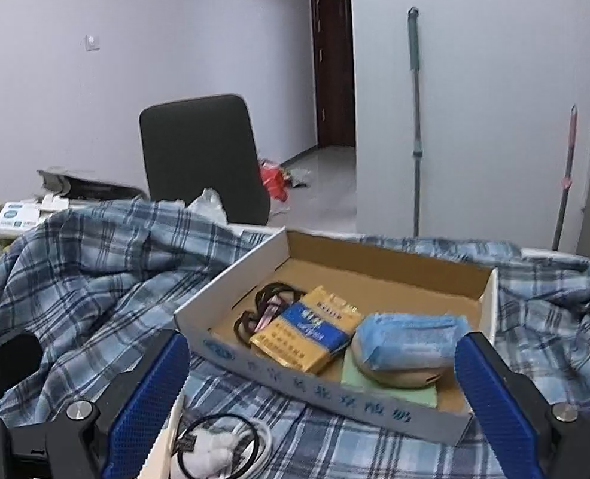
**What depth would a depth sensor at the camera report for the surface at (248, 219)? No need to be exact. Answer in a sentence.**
Its depth is about 1.28 m.

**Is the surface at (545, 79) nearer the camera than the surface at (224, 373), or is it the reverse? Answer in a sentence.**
The surface at (224, 373) is closer to the camera.

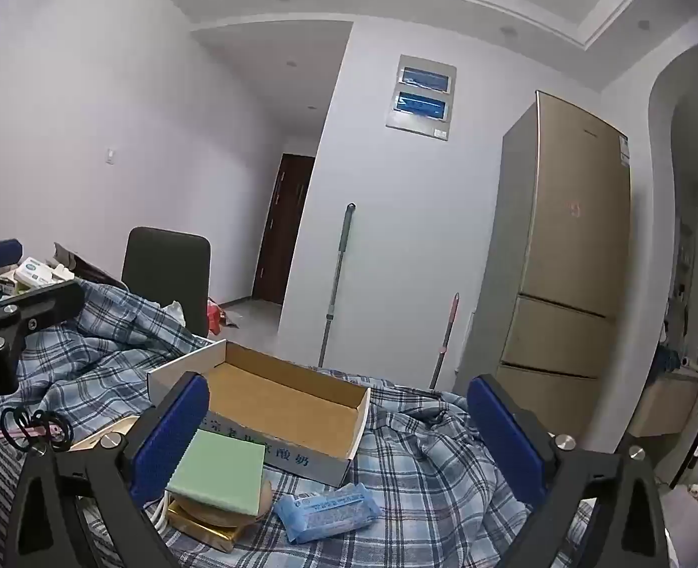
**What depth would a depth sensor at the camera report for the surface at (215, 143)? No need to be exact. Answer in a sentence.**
Its depth is about 2.48 m.

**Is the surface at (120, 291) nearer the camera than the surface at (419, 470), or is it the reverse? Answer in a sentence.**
The surface at (419, 470) is closer to the camera.

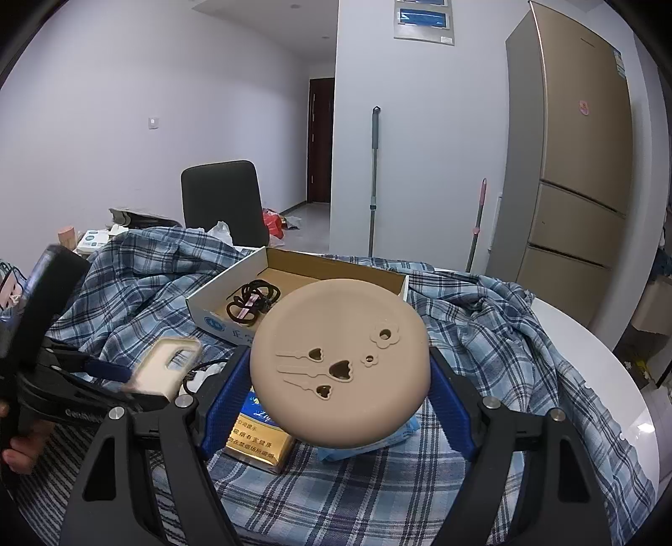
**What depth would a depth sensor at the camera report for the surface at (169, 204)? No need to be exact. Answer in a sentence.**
Its depth is about 1.65 m.

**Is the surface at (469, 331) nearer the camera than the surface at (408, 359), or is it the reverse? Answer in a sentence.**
The surface at (408, 359) is closer to the camera.

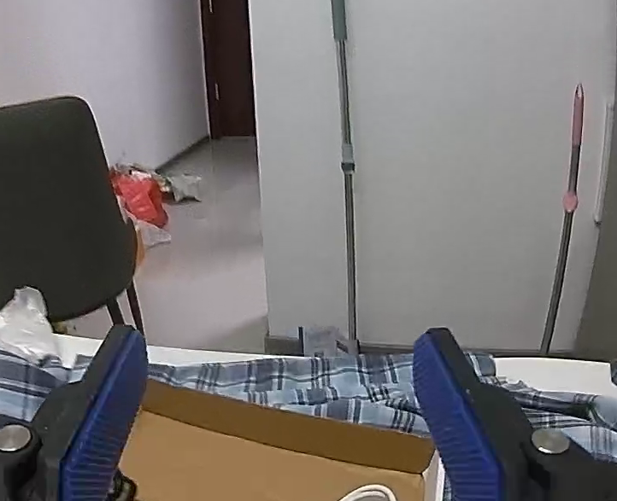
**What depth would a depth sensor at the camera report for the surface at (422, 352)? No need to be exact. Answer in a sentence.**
Its depth is about 0.12 m.

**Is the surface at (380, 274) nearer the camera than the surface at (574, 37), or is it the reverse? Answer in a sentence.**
The surface at (574, 37) is closer to the camera.

